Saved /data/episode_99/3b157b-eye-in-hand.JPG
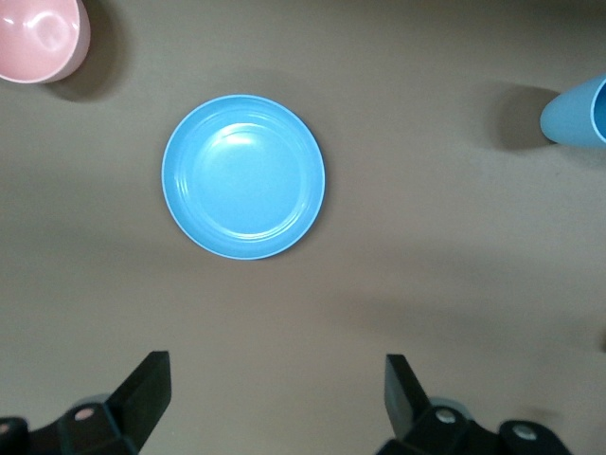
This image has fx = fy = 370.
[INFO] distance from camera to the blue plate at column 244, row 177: 46cm
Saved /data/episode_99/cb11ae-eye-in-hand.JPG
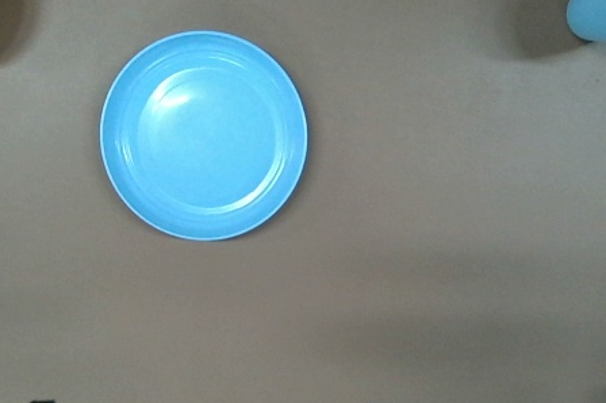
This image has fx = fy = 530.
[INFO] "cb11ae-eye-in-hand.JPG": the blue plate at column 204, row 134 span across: 20cm
